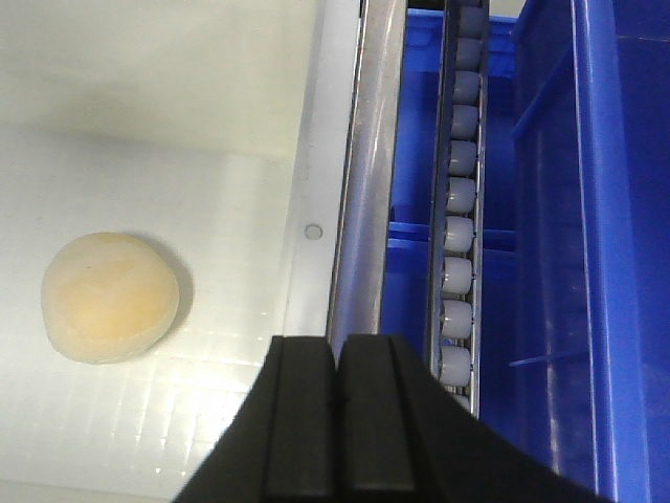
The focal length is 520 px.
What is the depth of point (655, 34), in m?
0.468
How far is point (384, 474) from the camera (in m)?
0.074
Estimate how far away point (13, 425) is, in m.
0.348
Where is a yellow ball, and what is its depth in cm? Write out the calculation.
Pixel: (108, 297)
Edge pixels: (116, 233), (116, 363)
Size in the image = 363 − 233 = 130 px
Real size ≈ 8.8 cm
Depth = focal length × real size / size in the image = 520 × 8.8 / 130 = 35.2 cm
